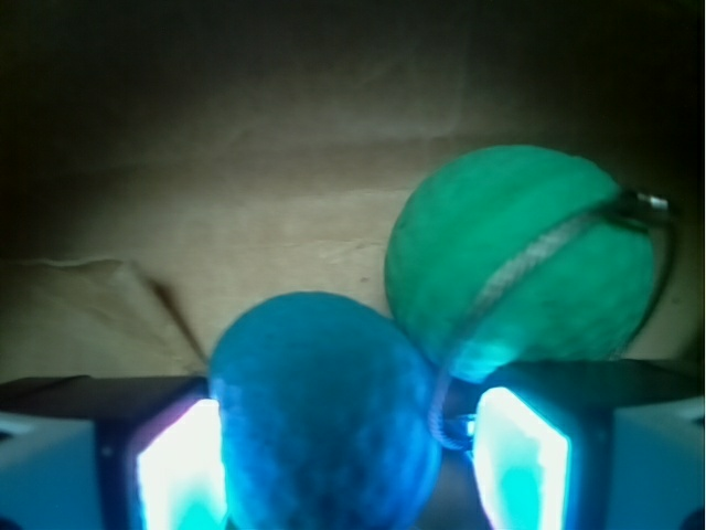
how far is it point x=201, y=264 to point x=85, y=334
(A) 34 millimetres
(B) 18 millimetres
(C) 66 millimetres
(D) 9 millimetres
A
Please tell me the depth of point x=85, y=334 as seen from the camera.
(A) 86 millimetres
(B) 21 millimetres
(C) 10 millimetres
(D) 42 millimetres
A
Say the depth of point x=143, y=220.
(A) 39 millimetres
(B) 86 millimetres
B
How far is point x=130, y=213 from me, looking through this camera?
(A) 86 millimetres
(B) 39 millimetres
A
I'd like to know the distance between point x=284, y=168 and point x=130, y=213.
(A) 61 millimetres
(B) 39 millimetres
B
Tell me how far into the scene point x=201, y=264 sits, measured from the camera.
(A) 85 millimetres
(B) 172 millimetres
A
